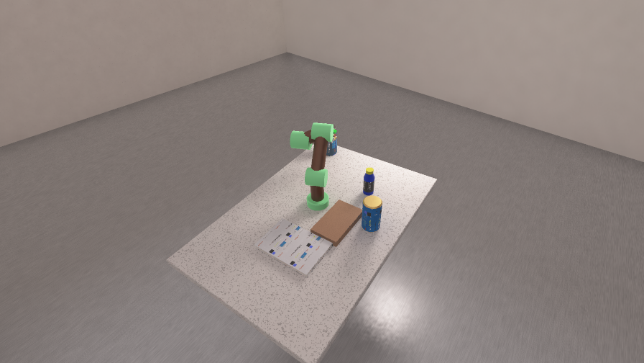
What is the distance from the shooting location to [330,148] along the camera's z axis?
59.78 inches

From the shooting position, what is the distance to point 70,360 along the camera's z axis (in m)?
1.500

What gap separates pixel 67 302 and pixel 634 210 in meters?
3.388

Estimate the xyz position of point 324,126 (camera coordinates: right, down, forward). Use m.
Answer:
(0.009, -0.200, 1.197)

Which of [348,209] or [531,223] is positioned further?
[531,223]

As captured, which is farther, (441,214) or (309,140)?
(441,214)

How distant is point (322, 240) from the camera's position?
44.31 inches

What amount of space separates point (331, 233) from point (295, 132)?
1.324 feet

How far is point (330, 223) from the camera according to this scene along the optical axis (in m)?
1.174

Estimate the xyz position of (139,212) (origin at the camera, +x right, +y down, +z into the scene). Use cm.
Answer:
(-125.1, 21.0, 226.0)

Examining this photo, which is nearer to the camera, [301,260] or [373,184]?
[301,260]

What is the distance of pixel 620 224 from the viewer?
2.020 metres

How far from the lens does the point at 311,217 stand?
123.6 cm

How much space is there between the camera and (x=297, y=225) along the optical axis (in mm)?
1185

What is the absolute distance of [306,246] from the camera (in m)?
1.108

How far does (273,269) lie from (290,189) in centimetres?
39.5

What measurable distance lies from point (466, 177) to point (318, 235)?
1.686m

